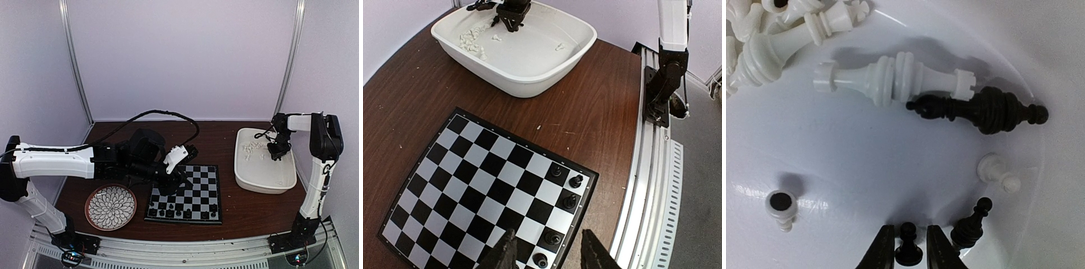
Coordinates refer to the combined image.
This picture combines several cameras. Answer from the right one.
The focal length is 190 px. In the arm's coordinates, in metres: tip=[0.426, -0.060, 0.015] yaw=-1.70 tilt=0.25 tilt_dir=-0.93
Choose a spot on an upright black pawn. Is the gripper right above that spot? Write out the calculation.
Upright black pawn: pixel (908, 246)
Going straight down, the gripper lands at: (911, 234)
Error right in the image ~ -0.002 m
Error up in the image ~ -0.004 m
Image right, in the arm's axes = (cos(yaw), sin(yaw)) = (cos(-1.70), sin(-1.70)) = (-0.129, -0.992)
Image up, in the arm's axes = (-sin(yaw), cos(yaw)) = (0.992, -0.129)
Move = error right * image right + error up * image up = -0.002 * (-0.129, -0.992) + (-0.004) * (0.992, -0.129) = (-0.004, 0.003) m
New position = tip + move = (0.426, -0.060) + (-0.004, 0.003) = (0.422, -0.057) m
Distance to move = sqrt((-0.004)**2 + 0.003**2) = 0.005 m
Lined up (within 0.02 m)? 0.005 < 0.02, so yes
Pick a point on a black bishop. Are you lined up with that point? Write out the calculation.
Black bishop: pixel (932, 107)
Going straight down, the gripper lands at: (911, 234)
Error right in the image ~ 0.007 m
Error up in the image ~ 0.067 m
Image right, in the arm's axes = (cos(yaw), sin(yaw)) = (cos(-1.70), sin(-1.70)) = (-0.129, -0.992)
Image up, in the arm's axes = (-sin(yaw), cos(yaw)) = (0.992, -0.129)
Move = error right * image right + error up * image up = 0.007 * (-0.129, -0.992) + 0.067 * (0.992, -0.129) = (0.066, -0.016) m
New position = tip + move = (0.426, -0.060) + (0.066, -0.016) = (0.492, -0.076) m
Distance to move = sqrt(0.066**2 + (-0.016)**2) = 0.068 m
Lined up (within 0.02 m)? 0.068 >= 0.02, so no
